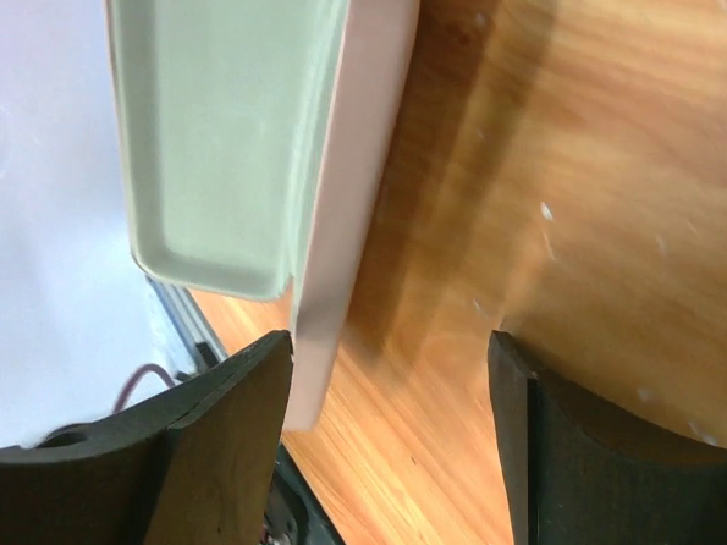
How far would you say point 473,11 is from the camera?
0.13 m

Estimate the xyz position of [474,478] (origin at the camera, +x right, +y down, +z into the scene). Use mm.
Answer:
(38, 70, 175)

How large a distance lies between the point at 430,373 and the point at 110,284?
1.799 ft

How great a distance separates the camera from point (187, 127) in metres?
0.19

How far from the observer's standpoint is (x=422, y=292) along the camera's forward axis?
0.18 metres

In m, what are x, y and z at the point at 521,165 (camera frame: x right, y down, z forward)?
(0.040, -0.027, 0.129)

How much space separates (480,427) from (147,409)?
0.11m

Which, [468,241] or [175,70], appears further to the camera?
[175,70]

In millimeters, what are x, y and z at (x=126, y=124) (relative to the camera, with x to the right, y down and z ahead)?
(-82, -52, 191)

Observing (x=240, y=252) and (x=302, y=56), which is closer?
(x=302, y=56)

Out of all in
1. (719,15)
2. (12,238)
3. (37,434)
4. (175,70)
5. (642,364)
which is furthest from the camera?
(37,434)

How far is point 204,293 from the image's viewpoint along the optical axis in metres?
0.44

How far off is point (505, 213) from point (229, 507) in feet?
0.31

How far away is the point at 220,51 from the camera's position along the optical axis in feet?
0.57

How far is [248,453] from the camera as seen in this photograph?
111 mm

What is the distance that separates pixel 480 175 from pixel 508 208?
0.043 feet

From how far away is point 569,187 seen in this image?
118 millimetres

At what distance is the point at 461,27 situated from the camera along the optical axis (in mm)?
136

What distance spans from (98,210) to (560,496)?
23.62 inches

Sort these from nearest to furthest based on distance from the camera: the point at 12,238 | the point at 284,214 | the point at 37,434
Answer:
the point at 284,214 → the point at 12,238 → the point at 37,434

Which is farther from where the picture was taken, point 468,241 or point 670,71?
point 468,241

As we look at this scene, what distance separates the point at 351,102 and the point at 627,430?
82 mm

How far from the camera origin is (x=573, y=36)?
10.9 cm
